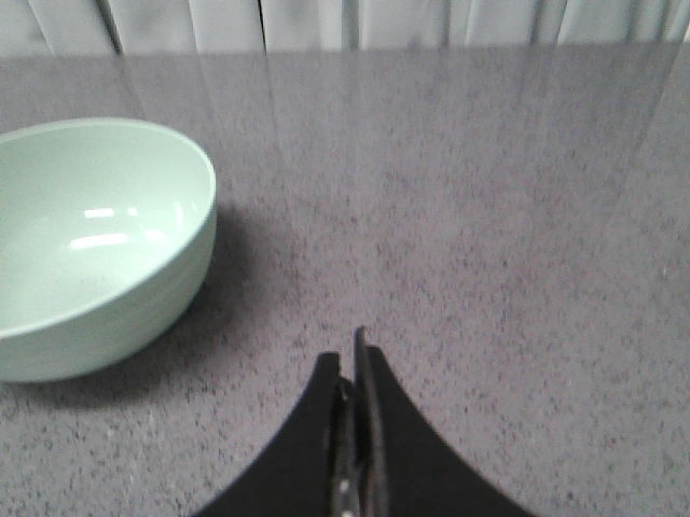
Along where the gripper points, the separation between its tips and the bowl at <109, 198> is 29 centimeters.
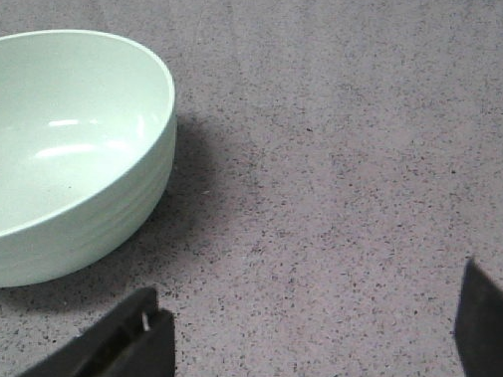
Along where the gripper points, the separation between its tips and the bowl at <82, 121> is 28 centimeters.
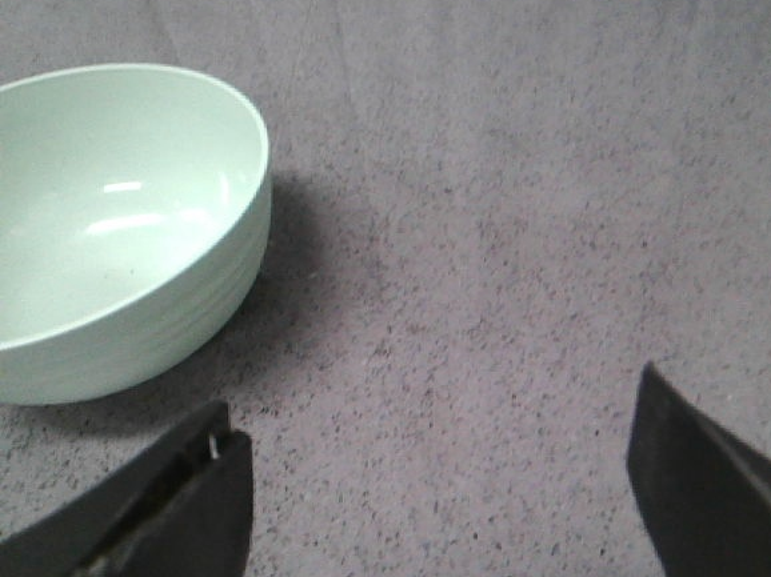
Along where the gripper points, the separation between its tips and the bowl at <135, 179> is 29 centimeters.
